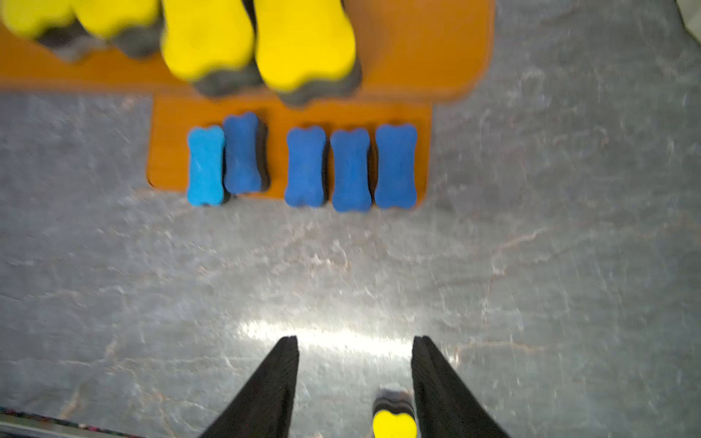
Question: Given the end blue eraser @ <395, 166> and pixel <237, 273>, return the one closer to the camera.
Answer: the end blue eraser @ <395, 166>

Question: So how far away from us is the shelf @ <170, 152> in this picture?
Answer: about 271 mm

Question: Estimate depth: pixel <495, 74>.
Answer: about 244 mm

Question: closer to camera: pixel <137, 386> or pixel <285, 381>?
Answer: pixel <285, 381>

